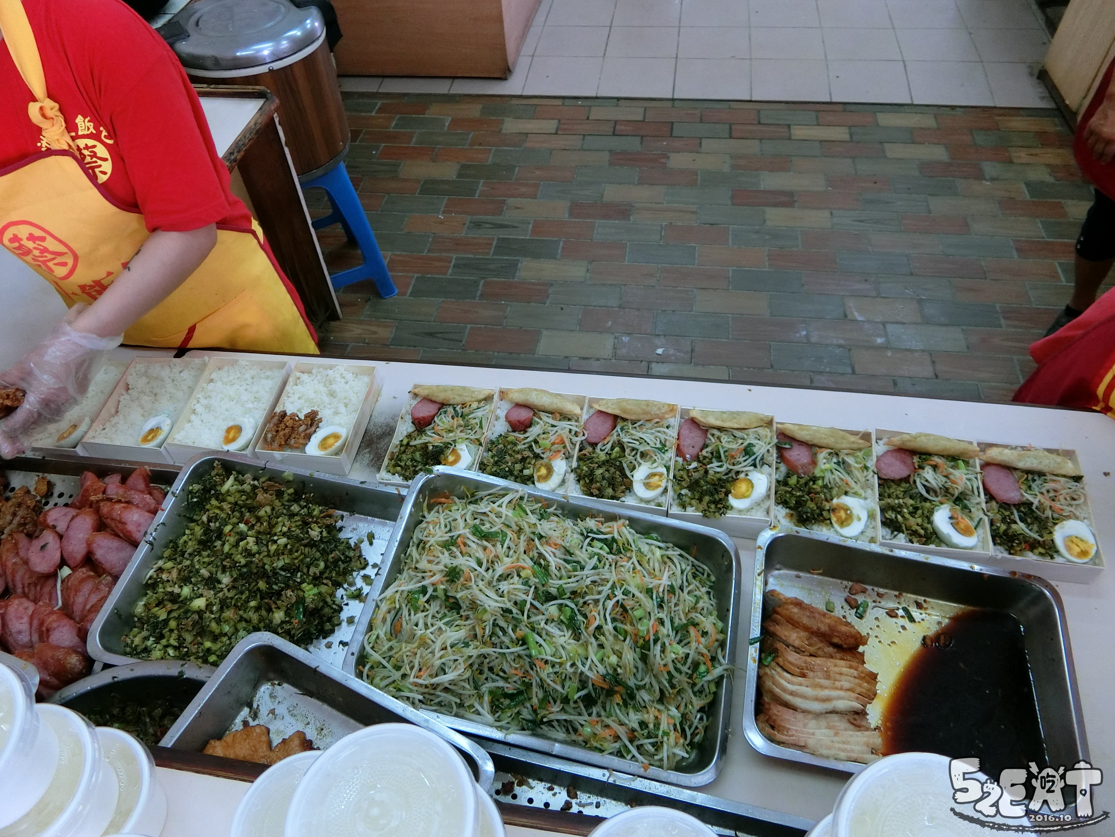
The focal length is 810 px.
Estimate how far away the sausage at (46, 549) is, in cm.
102.5
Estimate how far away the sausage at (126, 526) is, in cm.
104.6
